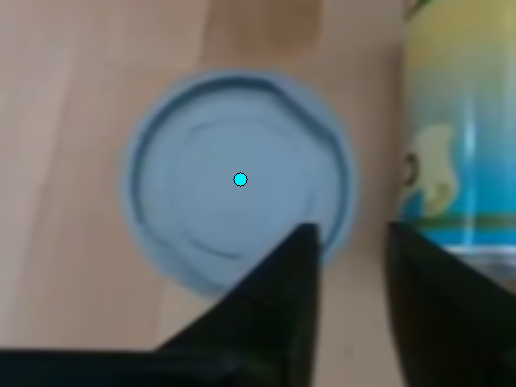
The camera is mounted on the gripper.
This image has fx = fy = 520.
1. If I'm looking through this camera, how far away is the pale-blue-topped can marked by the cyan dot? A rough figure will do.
15 cm
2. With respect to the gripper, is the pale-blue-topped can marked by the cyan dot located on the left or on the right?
left
